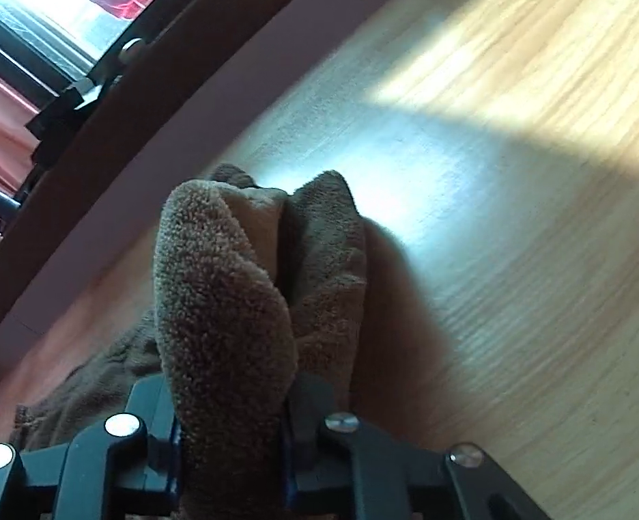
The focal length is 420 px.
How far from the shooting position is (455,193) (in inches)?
8.73

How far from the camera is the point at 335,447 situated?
3.00 inches

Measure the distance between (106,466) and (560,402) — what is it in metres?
0.143

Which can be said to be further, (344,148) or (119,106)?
(119,106)

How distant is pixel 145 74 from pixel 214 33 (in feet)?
0.428

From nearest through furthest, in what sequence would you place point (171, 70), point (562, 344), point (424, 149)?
1. point (562, 344)
2. point (424, 149)
3. point (171, 70)

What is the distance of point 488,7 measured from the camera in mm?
295

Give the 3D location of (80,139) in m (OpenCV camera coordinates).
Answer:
(-0.402, -0.207, 0.610)

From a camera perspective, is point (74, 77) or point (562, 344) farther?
point (74, 77)

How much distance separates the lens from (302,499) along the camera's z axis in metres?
0.066

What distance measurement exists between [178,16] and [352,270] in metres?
0.573

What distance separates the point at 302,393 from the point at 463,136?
0.670 ft

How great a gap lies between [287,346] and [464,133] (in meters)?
0.205

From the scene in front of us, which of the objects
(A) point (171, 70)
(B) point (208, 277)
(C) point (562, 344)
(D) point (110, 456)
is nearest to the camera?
(D) point (110, 456)

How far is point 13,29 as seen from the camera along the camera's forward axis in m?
0.554

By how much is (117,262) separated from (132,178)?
0.605ft

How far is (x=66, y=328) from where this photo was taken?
559mm

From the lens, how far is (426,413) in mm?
162

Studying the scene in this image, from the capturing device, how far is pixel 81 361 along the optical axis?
441mm

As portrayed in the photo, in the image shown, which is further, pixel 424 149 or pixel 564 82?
pixel 424 149

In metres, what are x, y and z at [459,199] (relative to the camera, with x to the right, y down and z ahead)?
(0.077, -0.031, 0.217)

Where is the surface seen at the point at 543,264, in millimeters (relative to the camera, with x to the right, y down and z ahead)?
(98, 3, 164)

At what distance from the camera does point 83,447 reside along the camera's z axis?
0.208 ft
